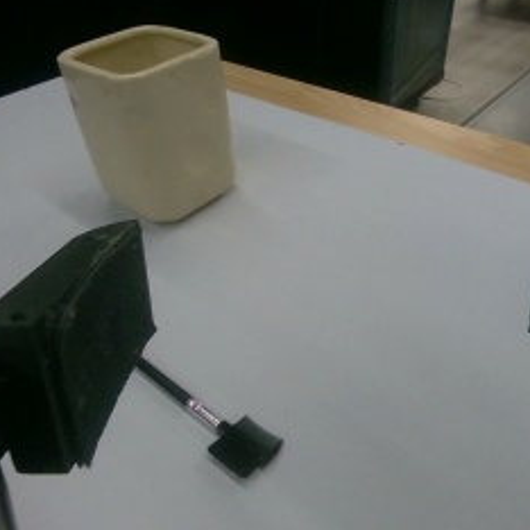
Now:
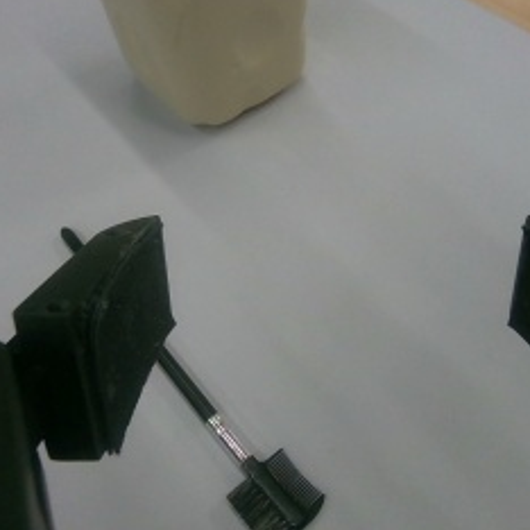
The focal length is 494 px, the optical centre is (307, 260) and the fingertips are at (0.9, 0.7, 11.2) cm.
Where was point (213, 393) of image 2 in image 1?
[190, 387]
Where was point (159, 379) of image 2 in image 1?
[142, 383]
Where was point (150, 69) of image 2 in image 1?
[123, 186]
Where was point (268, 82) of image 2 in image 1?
[210, 188]
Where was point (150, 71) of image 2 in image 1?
[123, 188]
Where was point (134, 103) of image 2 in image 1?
[110, 217]
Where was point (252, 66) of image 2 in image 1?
[197, 174]
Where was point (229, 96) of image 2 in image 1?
[182, 197]
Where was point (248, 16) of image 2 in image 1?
[190, 139]
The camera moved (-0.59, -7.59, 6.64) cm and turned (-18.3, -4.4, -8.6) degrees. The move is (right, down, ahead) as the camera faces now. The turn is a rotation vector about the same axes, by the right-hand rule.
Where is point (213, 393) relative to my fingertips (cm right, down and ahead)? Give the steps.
Same point in image 1: (190, 387)
Lens distortion: small
With the camera's turn undone = (190, 387) rotated by (18.3, 4.4, 8.6) degrees = (227, 211)
Parallax in y = 211 - 393 = -182 px
Pixels from centre = 211 - 260 = -49 px
Depth = (focal length * move down - pixels from centre * move ahead) / parallax = (494 * (-7.59) - (-49) * 6.64) / (-182) = (-3749.46 - (-325.36)) / (-182) = -3424.1 / (-182) = 18.8 cm
Right of the camera = (x - centre x) * depth / focal length = (213 - 307) * 18.8 / 494 = -3.6 cm
Down from the camera = (y - centre y) * depth / focal length = (393 - 260) * 18.8 / 494 = 5.1 cm
From the fingertips = (right, down, depth) - fingertips = (-3.6, 5.1, 18.8) - (0.9, 0.7, 11.2) = (-4.5, 4.4, 7.6) cm
Between the fingers? no
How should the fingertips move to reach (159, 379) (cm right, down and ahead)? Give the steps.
Same point in image 1: (142, 383)
Lens distortion: small
With the camera's turn undone = (142, 383) rotated by (18.3, 4.4, 8.6) degrees = (182, 200)
Parallax in y = 200 - 379 = -179 px
Pixels from centre = 200 - 260 = -60 px
Depth = (focal length * move down - pixels from centre * move ahead) / parallax = (494 * (-7.59) - (-60) * 6.64) / (-179) = (-3749.46 - (-398.4)) / (-179) = -3351.06 / (-179) = 18.7 cm
Right of the camera = (x - centre x) * depth / focal length = (159 - 307) * 18.7 / 494 = -5.6 cm
Down from the camera = (y - centre y) * depth / focal length = (379 - 260) * 18.7 / 494 = 4.5 cm
From the fingertips = (right, down, depth) - fingertips = (-5.6, 4.5, 18.7) - (0.9, 0.7, 11.2) = (-6.5, 3.8, 7.5) cm
Between the fingers? no
